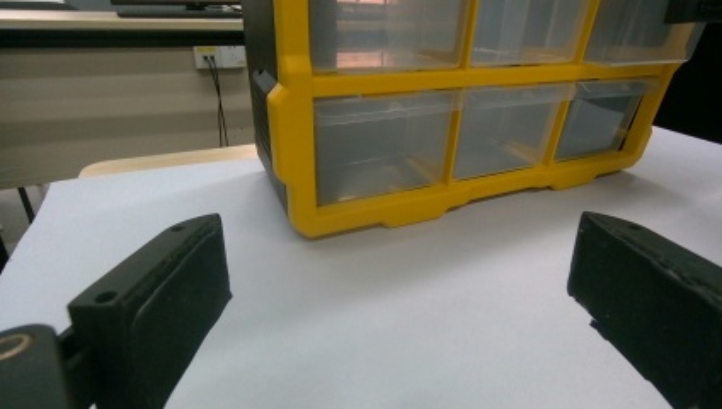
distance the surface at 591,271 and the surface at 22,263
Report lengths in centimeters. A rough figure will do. Approximately 32 cm
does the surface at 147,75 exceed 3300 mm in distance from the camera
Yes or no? No
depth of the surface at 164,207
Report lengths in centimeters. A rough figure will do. Approximately 32 cm
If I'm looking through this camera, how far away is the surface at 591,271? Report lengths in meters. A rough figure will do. Approximately 0.08 m
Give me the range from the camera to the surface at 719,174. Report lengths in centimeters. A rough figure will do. Approximately 42 cm
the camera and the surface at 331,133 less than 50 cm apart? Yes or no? Yes
